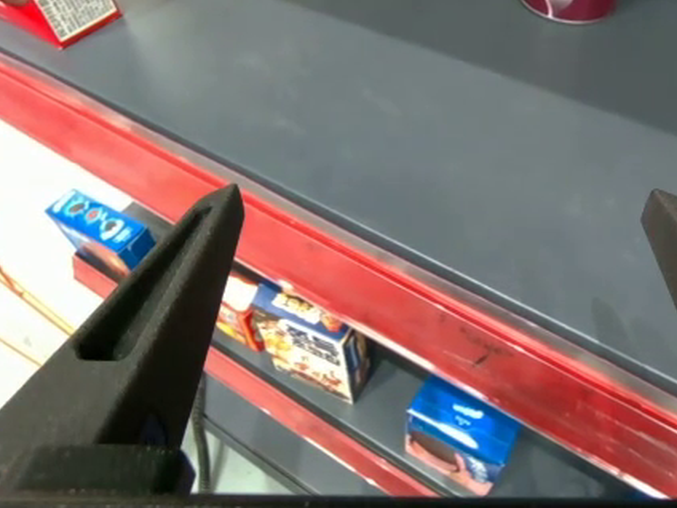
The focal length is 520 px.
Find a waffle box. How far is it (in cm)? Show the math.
Pixel: (318, 349)
Edges: (254, 316), (368, 373)
Size in pixels = √((368 − 254)² + (373 − 316)²) = 127 px
Real size ≈ 14.5 cm
Distance = focal length × real size ÷ size in pixels = 520 × 14.5 ÷ 127 = 59.4 cm
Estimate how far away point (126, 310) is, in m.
0.083
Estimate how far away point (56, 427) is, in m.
0.064
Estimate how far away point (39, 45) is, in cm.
34.7
